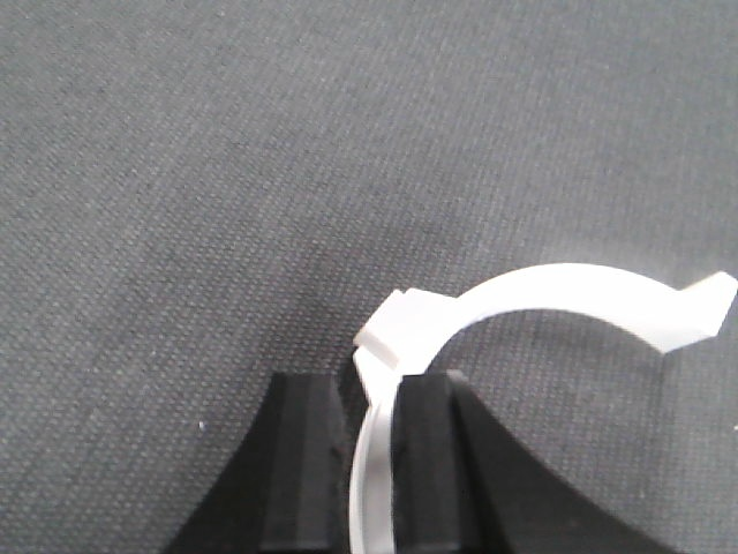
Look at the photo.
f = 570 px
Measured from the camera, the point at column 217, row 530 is 6.9 centimetres away.
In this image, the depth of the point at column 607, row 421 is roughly 14.7 centimetres.
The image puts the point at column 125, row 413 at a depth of 12.5 centimetres.
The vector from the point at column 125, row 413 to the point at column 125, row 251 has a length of 3.9 centimetres.
